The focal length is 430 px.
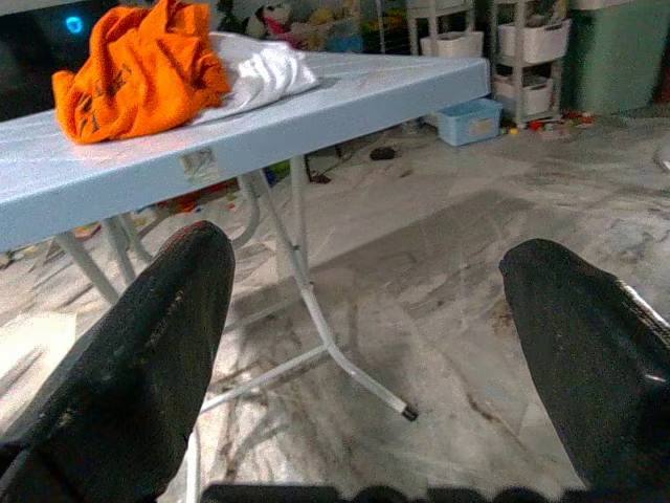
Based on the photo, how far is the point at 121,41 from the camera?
48.8 cm

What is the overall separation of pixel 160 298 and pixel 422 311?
1.187m

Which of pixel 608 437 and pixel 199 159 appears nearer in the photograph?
pixel 608 437

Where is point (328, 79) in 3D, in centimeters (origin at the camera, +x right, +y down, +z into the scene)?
(-0.8, -24.1, 60.3)

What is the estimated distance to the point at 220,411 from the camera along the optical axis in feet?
3.471

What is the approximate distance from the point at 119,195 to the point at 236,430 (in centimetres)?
77.9

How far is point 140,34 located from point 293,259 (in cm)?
55.8

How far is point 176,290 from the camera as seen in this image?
7.2 centimetres

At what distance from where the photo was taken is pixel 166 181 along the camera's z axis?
40.6 cm

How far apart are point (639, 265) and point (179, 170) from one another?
1293 millimetres

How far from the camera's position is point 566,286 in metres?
0.077

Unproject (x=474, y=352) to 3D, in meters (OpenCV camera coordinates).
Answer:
(0.351, 0.258, 1.057)

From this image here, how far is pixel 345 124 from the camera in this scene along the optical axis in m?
0.466

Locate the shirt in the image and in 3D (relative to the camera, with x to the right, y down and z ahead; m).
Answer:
[137, 68], at (-0.220, -0.202, 0.475)

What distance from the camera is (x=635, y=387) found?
59mm

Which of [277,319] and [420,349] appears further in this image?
[277,319]

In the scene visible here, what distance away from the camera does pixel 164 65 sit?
463 millimetres

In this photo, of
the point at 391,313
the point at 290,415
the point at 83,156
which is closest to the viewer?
the point at 83,156
